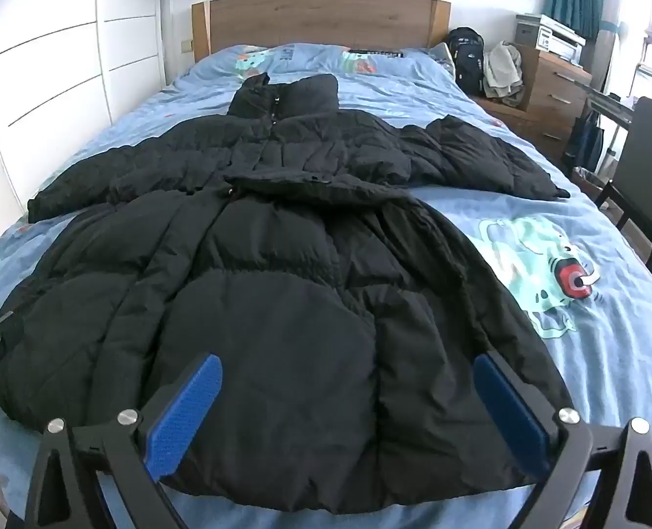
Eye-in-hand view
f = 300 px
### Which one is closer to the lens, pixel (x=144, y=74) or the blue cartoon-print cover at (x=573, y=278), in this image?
The blue cartoon-print cover at (x=573, y=278)

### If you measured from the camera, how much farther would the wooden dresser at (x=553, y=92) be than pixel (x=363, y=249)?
93.2 cm

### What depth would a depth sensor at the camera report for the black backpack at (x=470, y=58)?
133.4 cm

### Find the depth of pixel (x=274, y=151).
48.5 cm

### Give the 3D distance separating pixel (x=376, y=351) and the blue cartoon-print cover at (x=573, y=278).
32.2 cm

